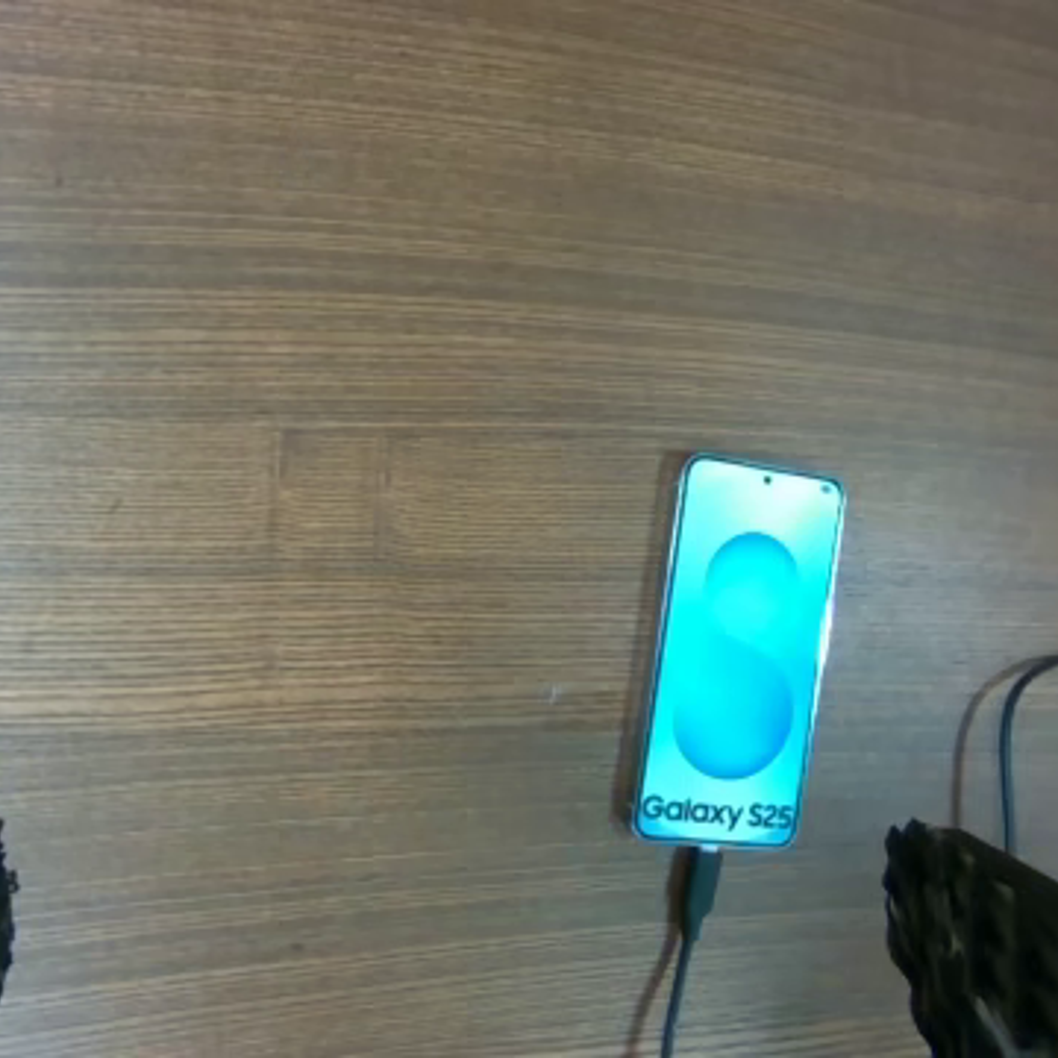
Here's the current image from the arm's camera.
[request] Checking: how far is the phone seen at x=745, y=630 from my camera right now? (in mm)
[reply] About 364 millimetres.
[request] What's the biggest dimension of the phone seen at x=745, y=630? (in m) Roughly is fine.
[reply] About 0.15 metres.
